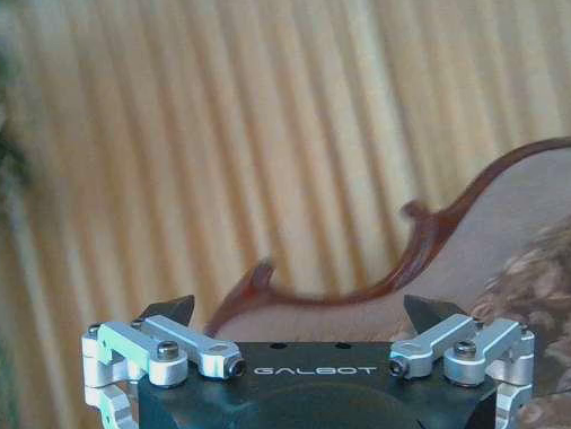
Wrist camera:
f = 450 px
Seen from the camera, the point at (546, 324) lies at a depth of 1259 millimeters.
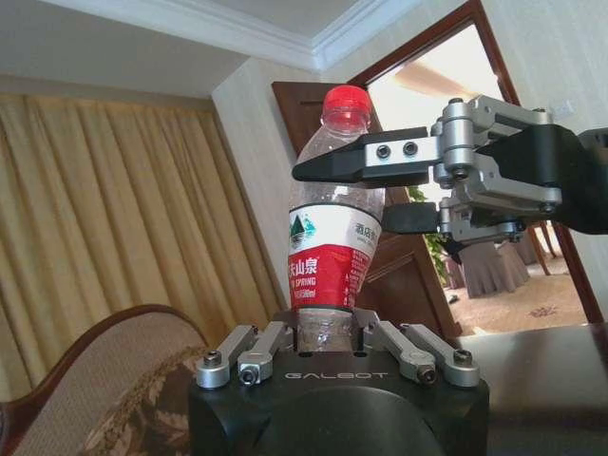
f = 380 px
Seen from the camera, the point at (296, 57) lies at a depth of 2570 millimeters.
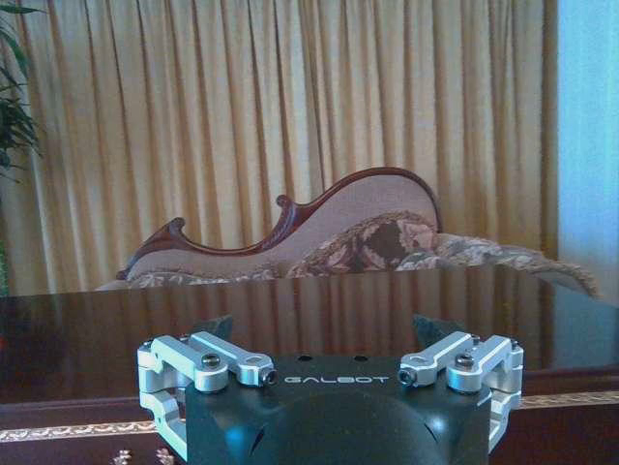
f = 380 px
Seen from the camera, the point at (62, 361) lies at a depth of 483 millimeters.
